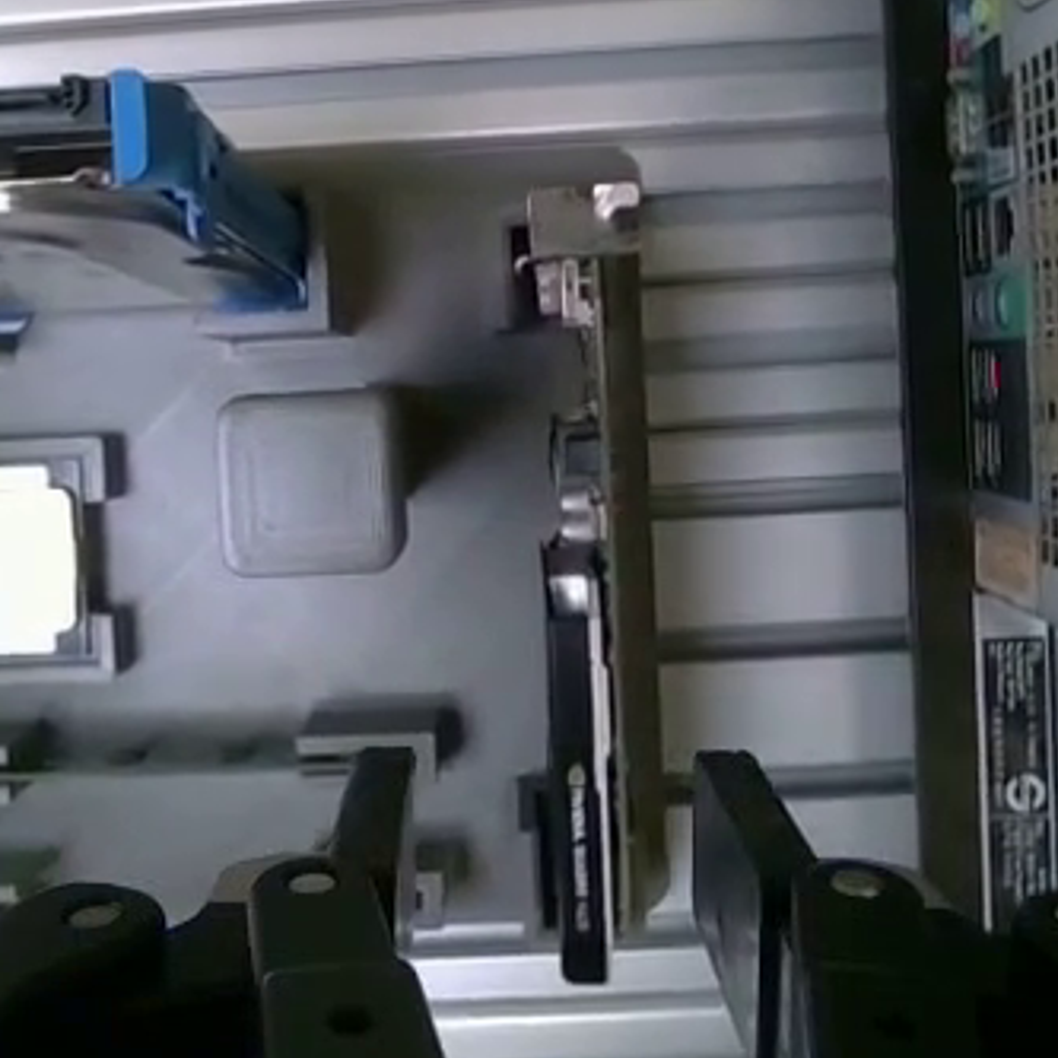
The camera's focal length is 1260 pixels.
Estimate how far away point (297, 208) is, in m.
0.299
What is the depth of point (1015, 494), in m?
0.290
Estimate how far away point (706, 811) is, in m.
0.147
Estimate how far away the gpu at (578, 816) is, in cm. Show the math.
True size ≈ 9.7 cm
Edge pixels: (570, 535), (583, 982)
Size in the image = √((583 - 570)² + (982 - 535)²) = 447 px
Depth = focal length × true size / size in the image = 1260 × 9.7 / 447 = 27.3 cm
